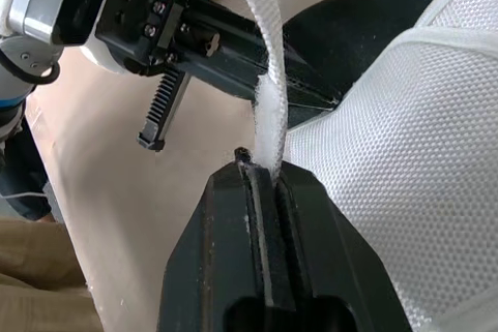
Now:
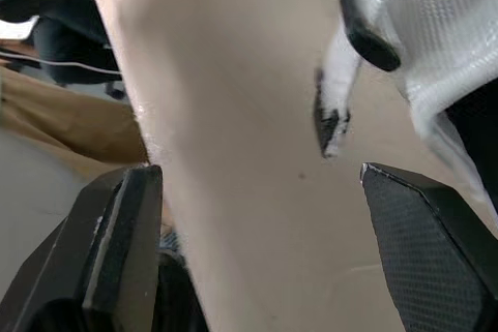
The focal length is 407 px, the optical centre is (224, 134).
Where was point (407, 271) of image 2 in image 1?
on the gripper
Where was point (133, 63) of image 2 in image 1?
[76, 225]
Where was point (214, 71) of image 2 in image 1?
[152, 241]
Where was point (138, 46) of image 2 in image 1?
[80, 207]
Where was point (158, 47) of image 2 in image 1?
[99, 210]
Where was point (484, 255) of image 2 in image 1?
on the gripper
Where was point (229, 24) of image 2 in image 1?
[160, 193]
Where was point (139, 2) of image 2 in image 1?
[78, 162]
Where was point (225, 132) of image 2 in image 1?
hidden
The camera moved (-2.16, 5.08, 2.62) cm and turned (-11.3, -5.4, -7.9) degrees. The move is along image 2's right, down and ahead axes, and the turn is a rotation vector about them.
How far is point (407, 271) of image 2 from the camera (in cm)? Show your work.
In image 1: it moves with the camera, so can't triangulate
Estimated depth ≈ 7.9 cm
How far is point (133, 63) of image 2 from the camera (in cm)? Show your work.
In image 1: (76, 225)
Lens distortion: small
Without the rotation = (76, 225) rotated by (11.3, 5.4, 7.9) degrees = (115, 125)
Parallax in y = 125 - 63 = 62 px
Pixels from centre = 125 - 134 = -9 px
Depth = (focal length * move down - pixels from centre * move ahead) / parallax = (407 * 5.08 - (-9) * 2.62) / 62 = (2067.56 - (-23.58)) / 62 = 2091.14 / 62 = 33.7 cm
